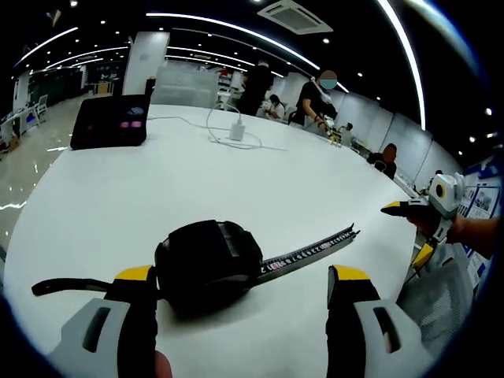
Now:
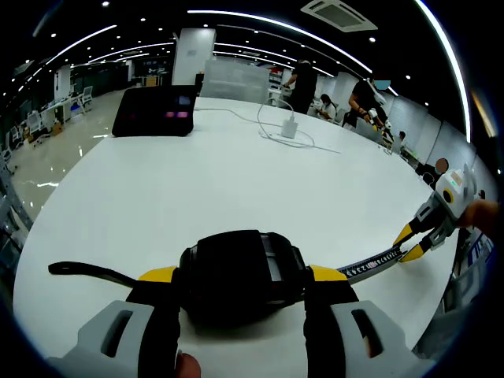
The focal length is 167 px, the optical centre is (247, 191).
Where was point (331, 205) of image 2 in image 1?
[280, 199]
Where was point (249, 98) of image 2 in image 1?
[198, 103]
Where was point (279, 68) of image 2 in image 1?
[229, 70]
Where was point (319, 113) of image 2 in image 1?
[268, 113]
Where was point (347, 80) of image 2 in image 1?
[297, 80]
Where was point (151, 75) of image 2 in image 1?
[103, 81]
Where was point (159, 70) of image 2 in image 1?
[111, 76]
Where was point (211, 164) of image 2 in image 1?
[166, 170]
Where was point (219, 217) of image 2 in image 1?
[179, 218]
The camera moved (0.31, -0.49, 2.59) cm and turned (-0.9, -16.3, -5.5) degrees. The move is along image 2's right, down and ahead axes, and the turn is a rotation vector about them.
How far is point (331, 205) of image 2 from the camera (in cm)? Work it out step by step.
In image 1: (280, 199)
Lens distortion: too large to triangulate
Estimated depth ≈ 27.4 cm
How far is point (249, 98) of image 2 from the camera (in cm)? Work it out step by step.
In image 1: (198, 103)
Lens distortion: too large to triangulate
Estimated depth ≈ 103.8 cm
